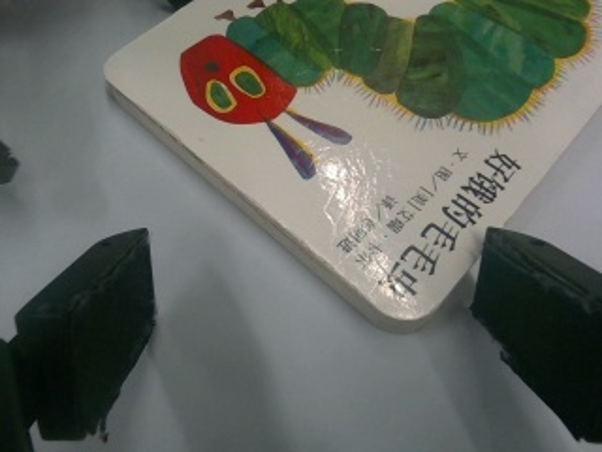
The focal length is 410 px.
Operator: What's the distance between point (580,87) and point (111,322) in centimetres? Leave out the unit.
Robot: 14.3
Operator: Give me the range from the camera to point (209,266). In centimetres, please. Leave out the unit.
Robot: 11.0
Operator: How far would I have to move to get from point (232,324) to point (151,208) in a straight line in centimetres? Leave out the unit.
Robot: 4.4
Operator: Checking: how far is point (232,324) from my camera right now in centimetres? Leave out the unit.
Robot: 10.2
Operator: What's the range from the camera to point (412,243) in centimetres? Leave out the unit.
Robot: 10.3
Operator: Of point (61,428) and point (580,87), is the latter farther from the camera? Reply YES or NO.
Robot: YES.
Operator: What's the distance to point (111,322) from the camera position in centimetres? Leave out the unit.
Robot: 6.7
